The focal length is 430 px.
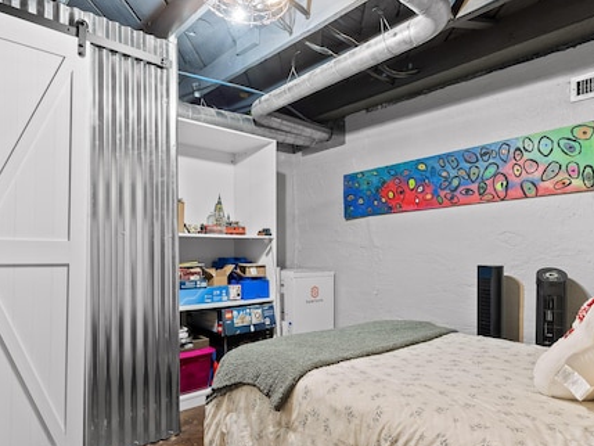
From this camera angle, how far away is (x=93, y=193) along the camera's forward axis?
2.34 metres

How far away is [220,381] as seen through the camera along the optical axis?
200cm

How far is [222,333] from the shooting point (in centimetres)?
315

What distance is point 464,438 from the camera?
4.08 ft

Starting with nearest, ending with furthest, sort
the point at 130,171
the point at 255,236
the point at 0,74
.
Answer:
1. the point at 0,74
2. the point at 130,171
3. the point at 255,236

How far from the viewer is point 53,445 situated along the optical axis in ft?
6.86

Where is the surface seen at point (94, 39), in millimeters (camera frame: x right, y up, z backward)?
(-1126, 1013, -2394)

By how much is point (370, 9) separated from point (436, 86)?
3.02 ft

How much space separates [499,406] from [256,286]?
2.27 metres

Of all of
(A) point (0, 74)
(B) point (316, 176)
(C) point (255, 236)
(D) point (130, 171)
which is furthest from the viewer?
(B) point (316, 176)

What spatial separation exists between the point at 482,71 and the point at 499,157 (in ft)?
2.10

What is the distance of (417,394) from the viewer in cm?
151

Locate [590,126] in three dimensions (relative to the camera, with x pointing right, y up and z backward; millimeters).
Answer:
(1700, 551, -2574)

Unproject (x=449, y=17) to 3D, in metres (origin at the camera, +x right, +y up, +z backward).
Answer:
(0.78, 1.05, -2.29)

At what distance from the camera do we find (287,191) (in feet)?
14.6

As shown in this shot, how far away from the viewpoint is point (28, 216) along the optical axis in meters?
2.10

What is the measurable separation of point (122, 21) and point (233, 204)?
1679 mm

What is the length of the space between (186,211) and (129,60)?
1402 millimetres

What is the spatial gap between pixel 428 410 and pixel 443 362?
2.03ft

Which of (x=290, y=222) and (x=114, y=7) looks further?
(x=290, y=222)

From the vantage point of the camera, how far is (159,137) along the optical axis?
2657 mm

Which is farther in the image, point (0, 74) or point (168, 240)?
point (168, 240)

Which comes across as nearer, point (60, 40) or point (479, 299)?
point (60, 40)
